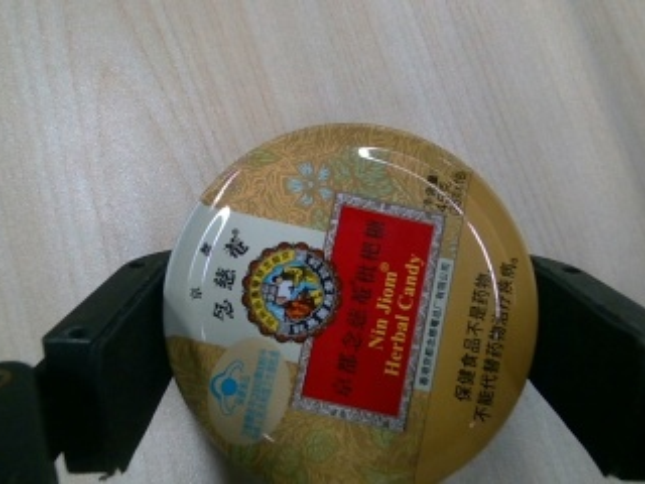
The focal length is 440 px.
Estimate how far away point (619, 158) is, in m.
0.11
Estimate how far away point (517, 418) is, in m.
0.10
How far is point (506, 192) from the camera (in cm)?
10.8
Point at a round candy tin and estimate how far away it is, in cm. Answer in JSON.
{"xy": [351, 301], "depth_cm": 8.1}
